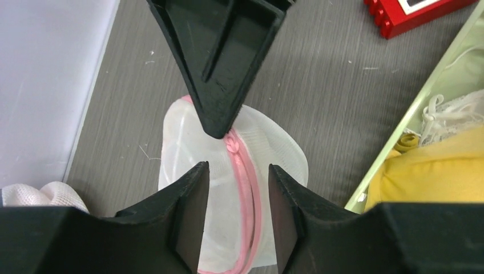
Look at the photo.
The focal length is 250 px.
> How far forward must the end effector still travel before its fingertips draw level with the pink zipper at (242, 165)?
Roughly 0.005 m.
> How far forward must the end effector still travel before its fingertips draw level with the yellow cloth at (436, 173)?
Roughly 0.036 m.
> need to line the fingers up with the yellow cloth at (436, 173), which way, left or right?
Right for the yellow cloth at (436, 173).
